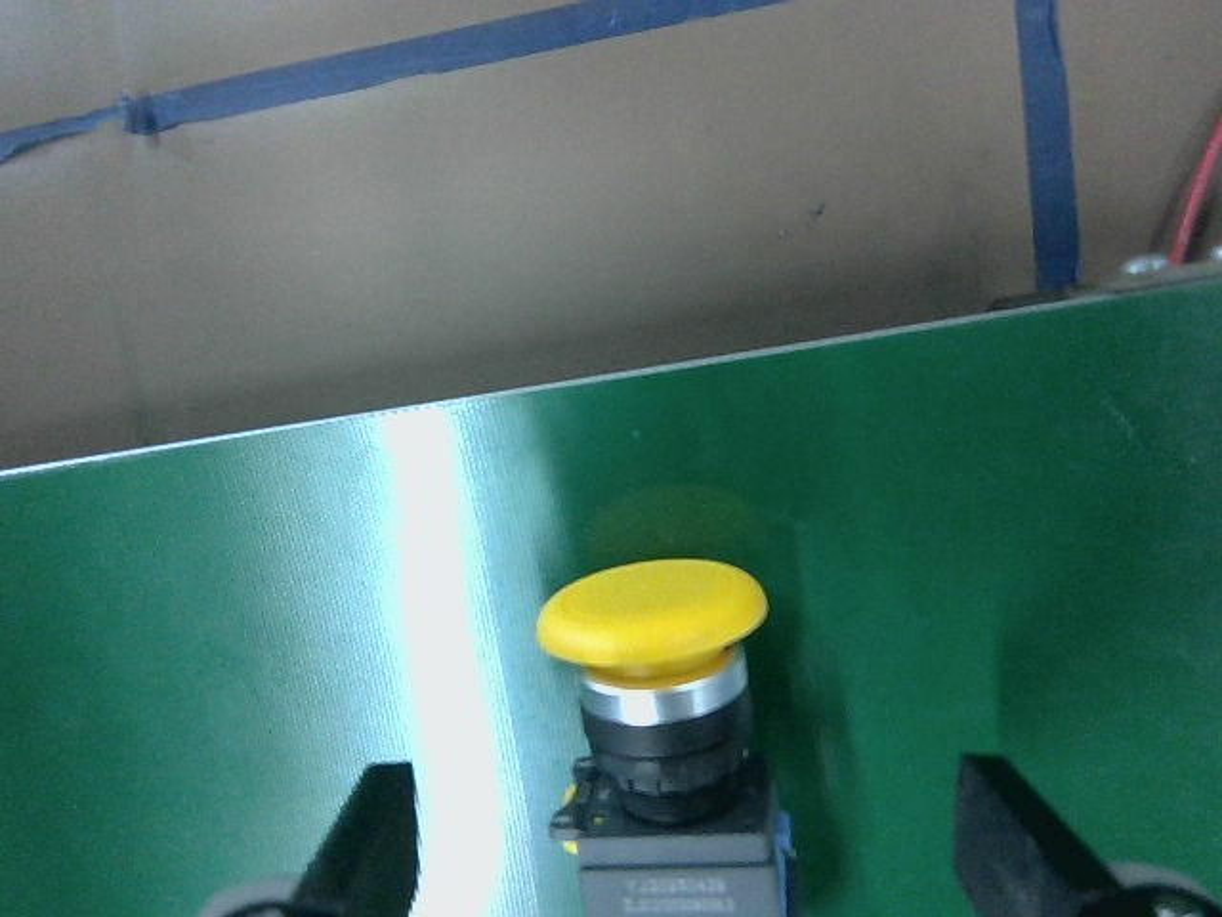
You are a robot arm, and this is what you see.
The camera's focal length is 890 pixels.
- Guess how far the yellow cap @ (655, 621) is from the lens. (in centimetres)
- Roughly 14.7 centimetres.
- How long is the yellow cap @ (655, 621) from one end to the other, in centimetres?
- Roughly 3.9 centimetres.
